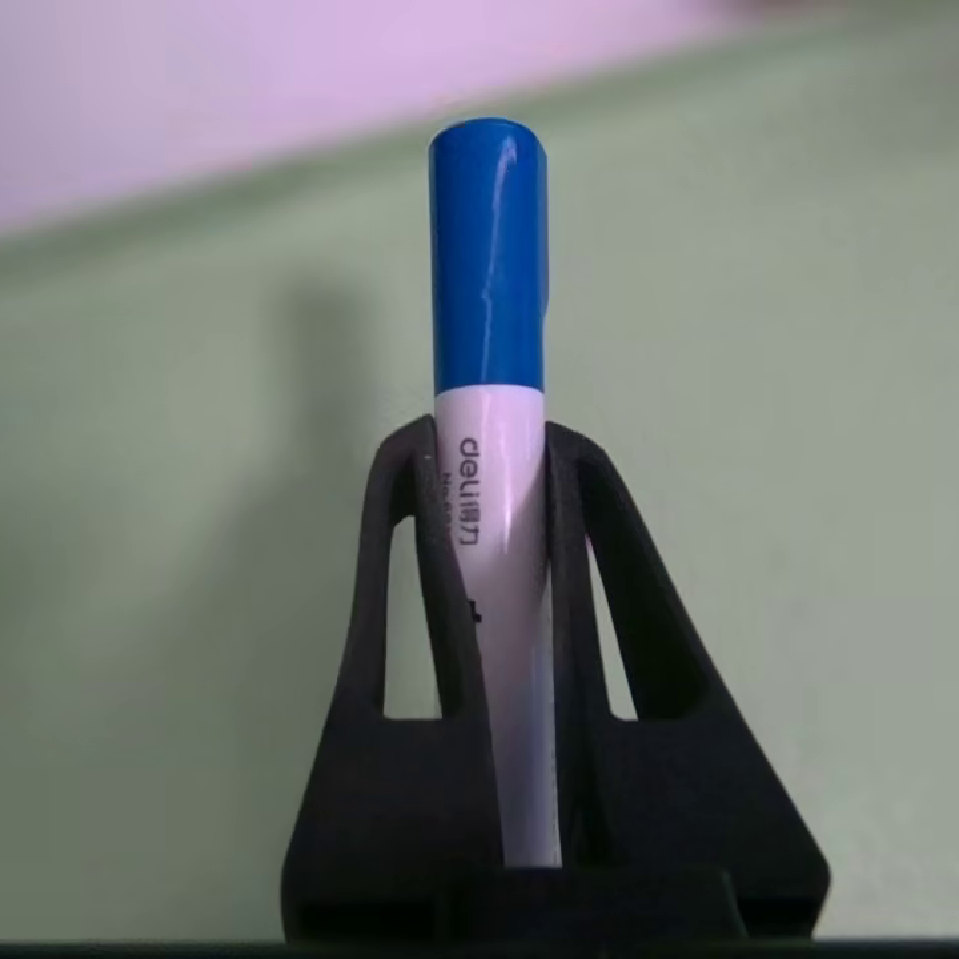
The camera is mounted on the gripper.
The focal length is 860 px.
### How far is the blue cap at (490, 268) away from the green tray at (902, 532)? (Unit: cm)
11.0 centimeters

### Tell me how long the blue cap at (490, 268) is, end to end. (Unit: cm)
3.7 centimeters

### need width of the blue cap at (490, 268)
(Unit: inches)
0.6 inches

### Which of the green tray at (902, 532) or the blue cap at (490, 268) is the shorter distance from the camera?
the blue cap

